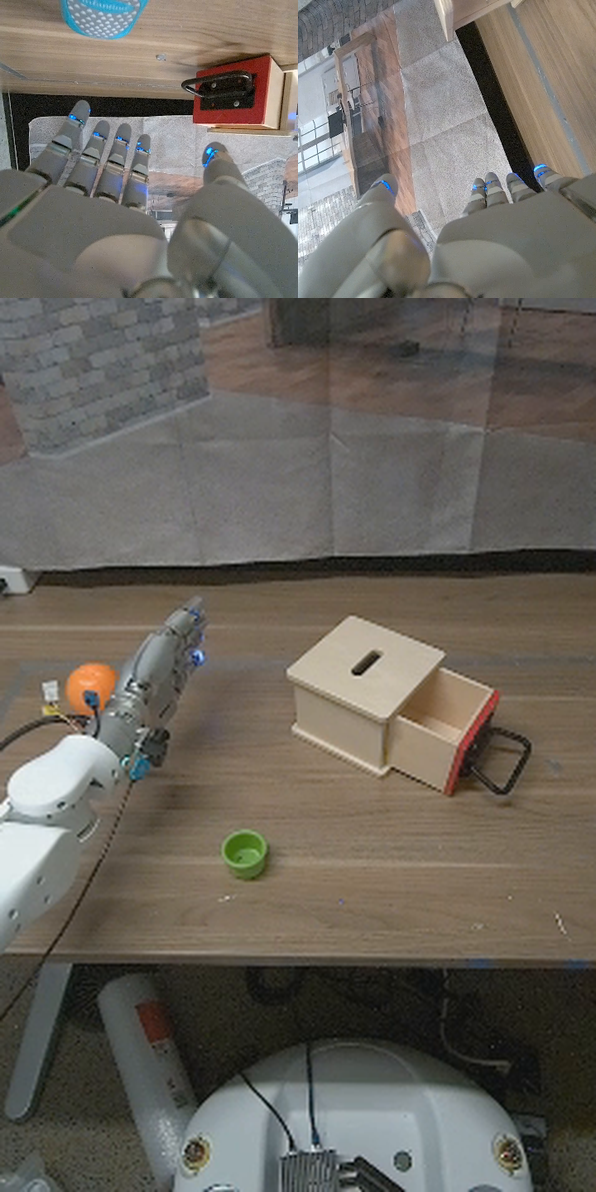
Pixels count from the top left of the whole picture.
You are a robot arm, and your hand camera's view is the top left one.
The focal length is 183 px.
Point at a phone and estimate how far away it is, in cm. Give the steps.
Pixel: (104, 17)
Endpoints: (64, 19), (137, 19)
Span in the image = 137 - 64 = 73 px
Real span ~ 4.8 cm
Distance from the camera = focal length * real span / span in the image = 183 * 4.8 / 73 = 12.0 cm
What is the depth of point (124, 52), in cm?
26.2
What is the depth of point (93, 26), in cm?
12.3
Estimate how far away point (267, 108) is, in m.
0.273
